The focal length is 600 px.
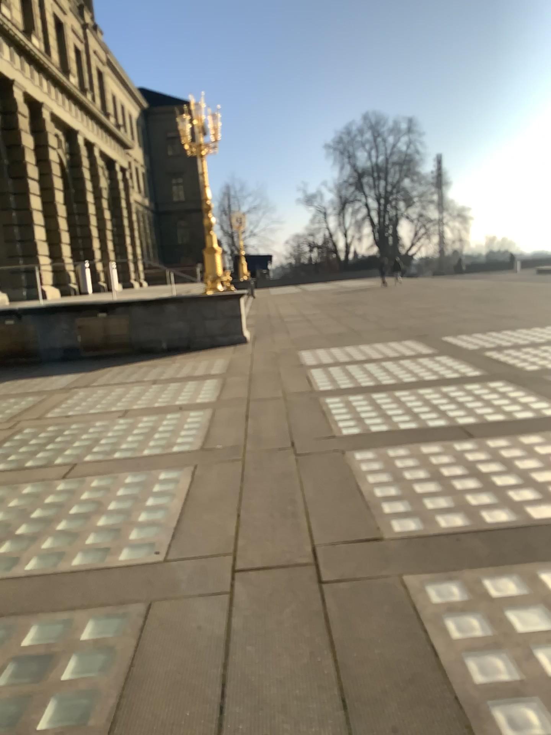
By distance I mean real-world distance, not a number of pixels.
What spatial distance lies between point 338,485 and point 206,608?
1.64 m

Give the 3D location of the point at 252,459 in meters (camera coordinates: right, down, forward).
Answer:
(-0.18, 0.82, 4.95)

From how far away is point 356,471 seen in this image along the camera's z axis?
4453 mm

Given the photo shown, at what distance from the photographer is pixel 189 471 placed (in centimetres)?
482

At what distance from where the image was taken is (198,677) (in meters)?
2.34

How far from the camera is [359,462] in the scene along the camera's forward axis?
462 cm

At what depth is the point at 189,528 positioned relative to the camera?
374 centimetres

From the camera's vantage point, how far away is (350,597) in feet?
9.14

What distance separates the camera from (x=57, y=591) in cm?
305

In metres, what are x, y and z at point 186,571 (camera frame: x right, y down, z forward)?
(-0.46, 1.12, 3.18)

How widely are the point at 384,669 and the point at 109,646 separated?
1173 millimetres

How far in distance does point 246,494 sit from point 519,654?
2244 mm

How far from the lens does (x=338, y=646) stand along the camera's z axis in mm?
2449

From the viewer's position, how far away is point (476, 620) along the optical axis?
252 centimetres

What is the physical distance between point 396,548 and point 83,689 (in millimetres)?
1677

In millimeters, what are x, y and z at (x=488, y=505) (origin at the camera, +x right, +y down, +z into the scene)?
(1292, 882, 3627)
